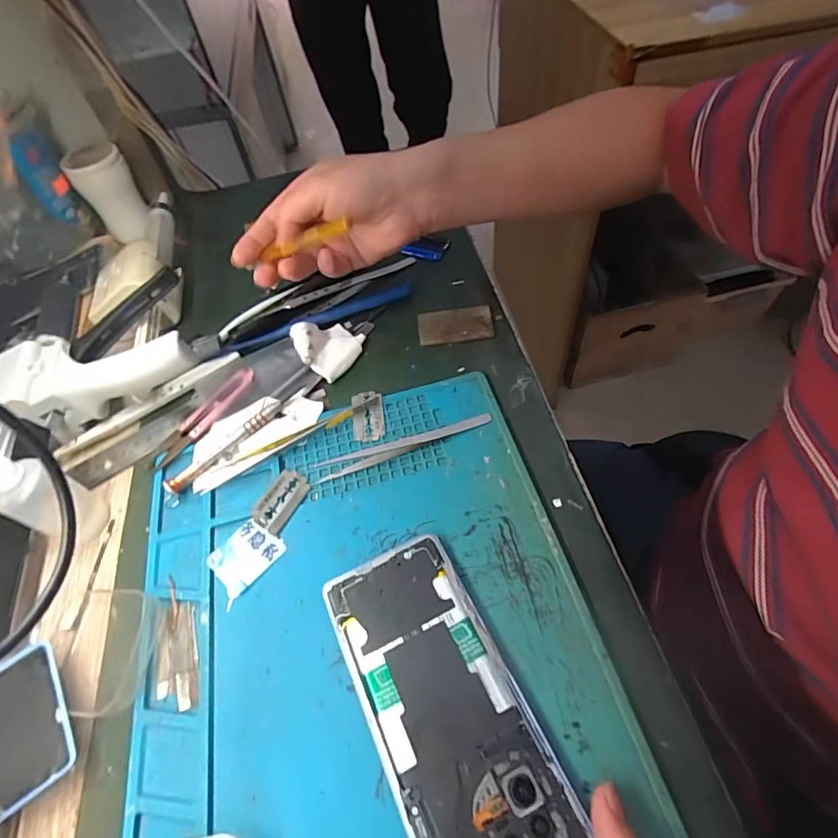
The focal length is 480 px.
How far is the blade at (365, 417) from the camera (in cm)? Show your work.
Edge pixels: (366, 391), (370, 442)
Real span parallel to the image plane ≈ 3.7 cm
Span in pixels = √((370 - 366)² + (442 - 391)²) = 51 px
Distance from the camera = focal length × real span / span in pixels = 480 × 3.7 / 51 = 34.8 cm
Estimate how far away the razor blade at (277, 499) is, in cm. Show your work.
Edge pixels: (300, 474), (262, 528)
Real span parallel to the image plane ≈ 4.4 cm
Span in pixels = √((300 - 262)² + (528 - 474)²) = 66 px
Distance from the camera = focal length × real span / span in pixels = 480 × 4.4 / 66 = 32.0 cm
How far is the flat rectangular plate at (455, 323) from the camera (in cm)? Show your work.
Edge pixels: (417, 331), (493, 321)
Real span parallel to the image plane ≈ 6.3 cm
Span in pixels = √((493 - 417)² + (331 - 321)²) = 77 px
Distance from the camera = focal length × real span / span in pixels = 480 × 6.3 / 77 = 39.3 cm
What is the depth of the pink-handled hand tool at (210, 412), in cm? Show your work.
Edge pixels: (252, 369), (155, 467)
Real span parallel to the image plane ≈ 10.4 cm
Span in pixels = √((252 - 155)² + (467 - 369)²) = 138 px
Distance from the camera = focal length × real span / span in pixels = 480 × 10.4 / 138 = 36.2 cm
